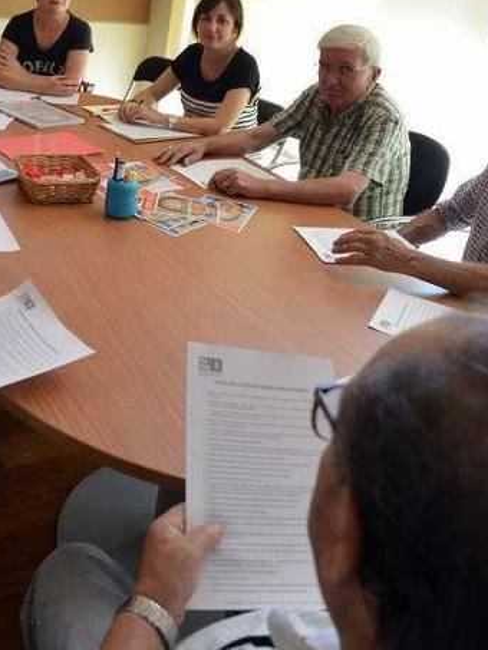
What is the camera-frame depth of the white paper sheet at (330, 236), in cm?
198.4
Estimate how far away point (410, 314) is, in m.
1.618
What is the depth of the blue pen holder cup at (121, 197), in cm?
195.0
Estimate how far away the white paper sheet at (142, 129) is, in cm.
284.2
